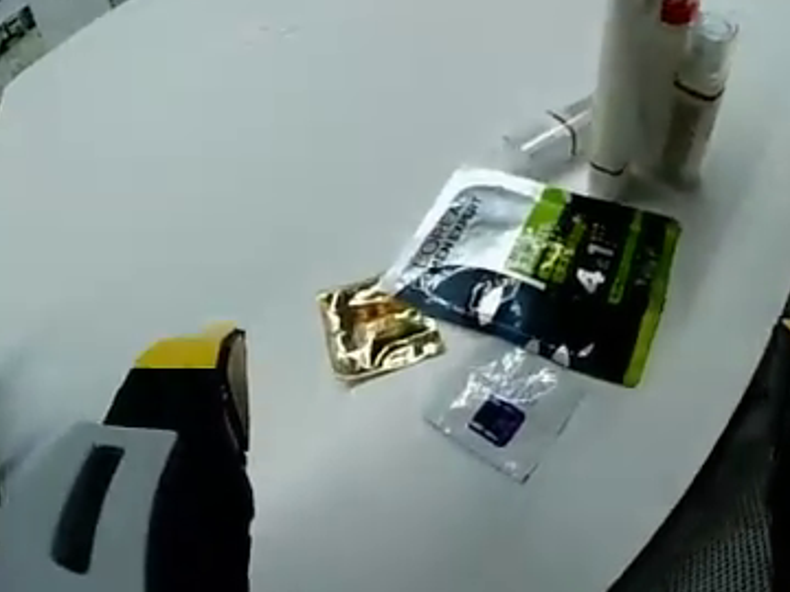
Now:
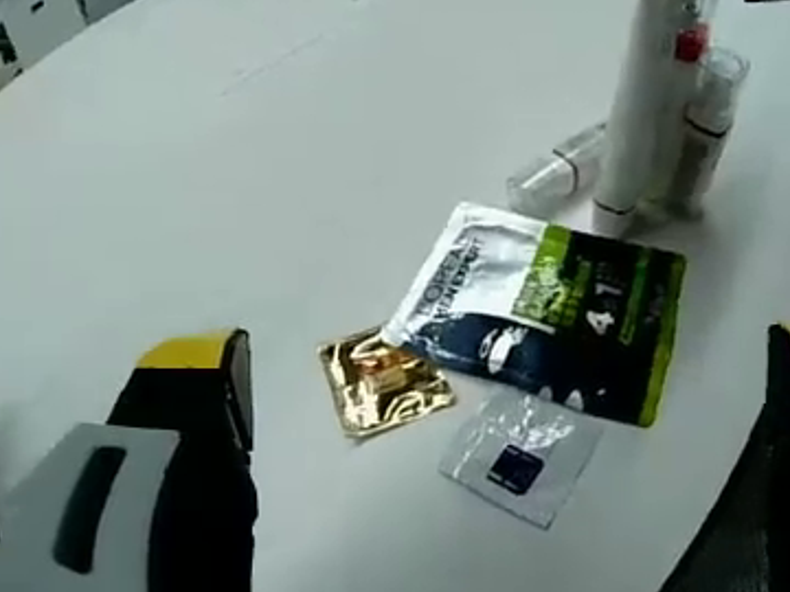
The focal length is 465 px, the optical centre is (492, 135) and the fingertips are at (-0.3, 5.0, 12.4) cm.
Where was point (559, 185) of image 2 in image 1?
[557, 149]
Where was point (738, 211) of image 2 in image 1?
[733, 179]
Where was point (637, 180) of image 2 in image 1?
[627, 140]
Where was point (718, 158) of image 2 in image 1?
[712, 125]
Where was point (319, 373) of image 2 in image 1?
[316, 319]
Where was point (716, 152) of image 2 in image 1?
[709, 117]
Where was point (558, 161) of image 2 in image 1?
[558, 126]
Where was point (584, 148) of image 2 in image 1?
[584, 114]
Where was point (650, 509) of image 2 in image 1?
[630, 472]
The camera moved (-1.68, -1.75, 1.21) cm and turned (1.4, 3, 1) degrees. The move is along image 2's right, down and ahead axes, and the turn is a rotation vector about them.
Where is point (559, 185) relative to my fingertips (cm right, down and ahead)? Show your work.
Same point in image 1: (557, 149)
Lens distortion: small
Without the rotation = (557, 149) rotated by (-1.4, -3, -1) degrees = (533, 159)
Disparity in x = 533 - 559 = -26 px
Pixels from centre = 533 - 492 = 41 px
Depth = (focal length * move right - pixels from centre * move ahead) / disparity = (465 * (-1.68) - 41 * 1.21) / (-26) = (-781.2 - 49.61) / (-26) = -830.81 / (-26) = 32.0 cm
Right of the camera = (x - centre x) * depth / focal length = (559 - 492) * 32.0 / 465 = 4.6 cm
Down from the camera = (y - centre y) * depth / focal length = (185 - 135) * 32.0 / 465 = 3.4 cm
From the fingertips = (right, down, depth) - fingertips = (4.6, 3.4, 32.0) - (-0.3, 5.0, 12.4) = (4.9, -1.6, 19.6) cm
If I closed now, would that point be between the fingertips? no
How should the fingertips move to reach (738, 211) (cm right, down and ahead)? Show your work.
Same point in image 1: (733, 179)
Lens distortion: too large to triangulate
Depth: about 30.7 cm
Right of the camera: about 18.2 cm
Down from the camera: about 5.6 cm
From the fingertips = (right, down, depth) - fingertips = (18.2, 5.6, 30.7) - (-0.3, 5.0, 12.4) = (18.5, 0.6, 18.3) cm
If I closed now, would that point be between the fingertips? no
